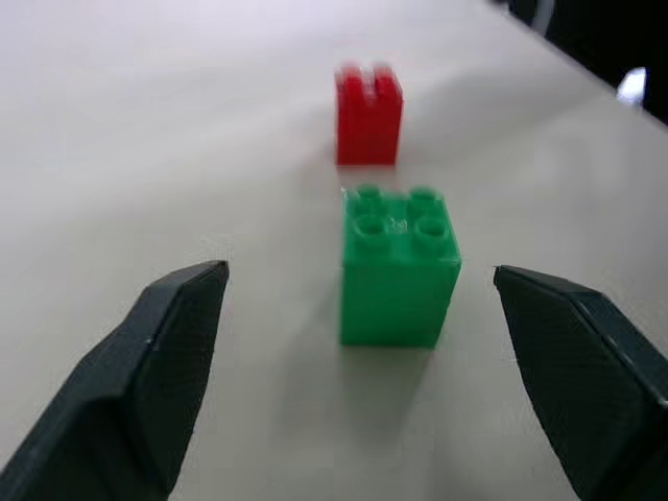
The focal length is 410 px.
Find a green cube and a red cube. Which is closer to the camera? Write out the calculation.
Green cube: pixel (399, 262), depth ≈ 10.8 cm
Red cube: pixel (367, 115), depth ≈ 19.8 cm
Depths: 10.8 < 19.8
Closer to the camera: green cube
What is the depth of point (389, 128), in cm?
20.1
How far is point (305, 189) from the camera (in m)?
0.20
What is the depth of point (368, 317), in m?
0.12
